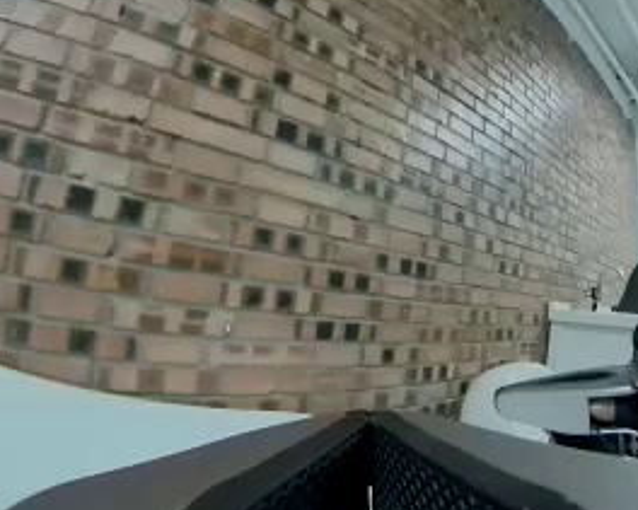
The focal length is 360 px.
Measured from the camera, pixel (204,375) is 0.671 m away.
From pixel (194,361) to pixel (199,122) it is 0.446 m.
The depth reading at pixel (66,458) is 0.489 m.
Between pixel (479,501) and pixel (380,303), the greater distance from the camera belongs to pixel (380,303).
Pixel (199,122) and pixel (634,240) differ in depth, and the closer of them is pixel (199,122).
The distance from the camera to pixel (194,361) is 0.660 m.
